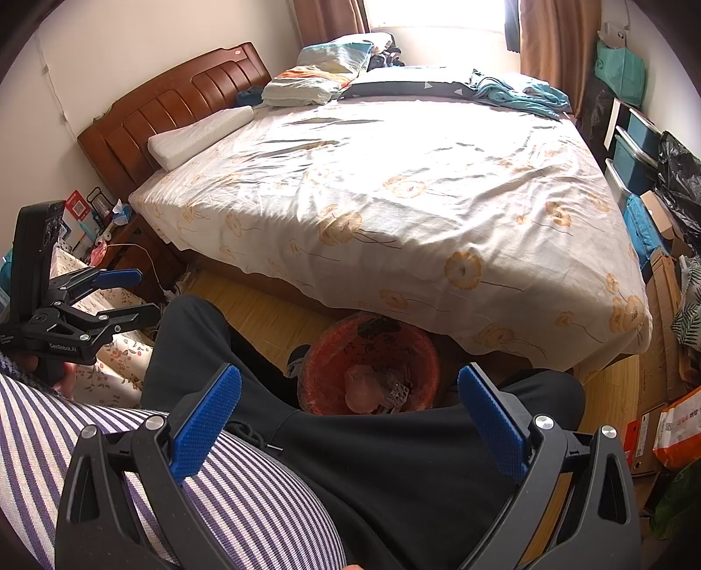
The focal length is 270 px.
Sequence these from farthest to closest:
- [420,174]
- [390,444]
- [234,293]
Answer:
1. [234,293]
2. [420,174]
3. [390,444]

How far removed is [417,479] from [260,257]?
0.67 m

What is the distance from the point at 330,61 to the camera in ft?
4.04

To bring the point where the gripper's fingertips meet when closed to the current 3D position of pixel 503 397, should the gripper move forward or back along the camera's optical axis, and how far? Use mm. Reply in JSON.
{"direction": "back", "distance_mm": 44}

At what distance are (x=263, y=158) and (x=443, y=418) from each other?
2.959 feet

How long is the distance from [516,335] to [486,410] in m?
0.47

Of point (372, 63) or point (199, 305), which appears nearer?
point (199, 305)

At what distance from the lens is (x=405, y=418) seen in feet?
0.92

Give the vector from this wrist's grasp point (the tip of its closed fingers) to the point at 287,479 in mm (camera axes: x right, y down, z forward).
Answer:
(-56, 136, 73)

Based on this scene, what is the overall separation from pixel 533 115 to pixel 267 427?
129.1 cm

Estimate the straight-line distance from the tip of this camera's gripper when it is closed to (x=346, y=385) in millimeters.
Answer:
665

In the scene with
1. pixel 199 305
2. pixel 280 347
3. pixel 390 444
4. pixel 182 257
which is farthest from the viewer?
pixel 182 257

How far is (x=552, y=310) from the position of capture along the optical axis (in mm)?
356

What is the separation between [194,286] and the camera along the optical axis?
1.32 meters

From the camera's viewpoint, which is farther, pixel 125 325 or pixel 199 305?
pixel 199 305

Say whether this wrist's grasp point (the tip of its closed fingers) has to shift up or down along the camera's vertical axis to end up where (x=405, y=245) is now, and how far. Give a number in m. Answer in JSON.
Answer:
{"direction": "up", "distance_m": 0.116}

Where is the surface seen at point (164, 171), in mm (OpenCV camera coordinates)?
(-955, -634, 1080)

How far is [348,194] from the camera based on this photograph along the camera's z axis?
553mm

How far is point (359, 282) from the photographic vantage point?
57.4 centimetres

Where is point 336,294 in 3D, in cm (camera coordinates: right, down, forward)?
(-2.5, 0.5, 65.8)

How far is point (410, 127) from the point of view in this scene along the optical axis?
0.73m

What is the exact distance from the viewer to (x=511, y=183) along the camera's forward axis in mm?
474

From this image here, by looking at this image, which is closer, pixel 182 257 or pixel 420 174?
pixel 420 174

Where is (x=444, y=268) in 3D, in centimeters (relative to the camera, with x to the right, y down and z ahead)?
(16.3, -4.0, 43.0)

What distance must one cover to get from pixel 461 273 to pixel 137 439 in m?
0.45

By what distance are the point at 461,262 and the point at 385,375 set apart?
1.550ft

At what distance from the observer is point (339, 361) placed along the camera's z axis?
0.71m
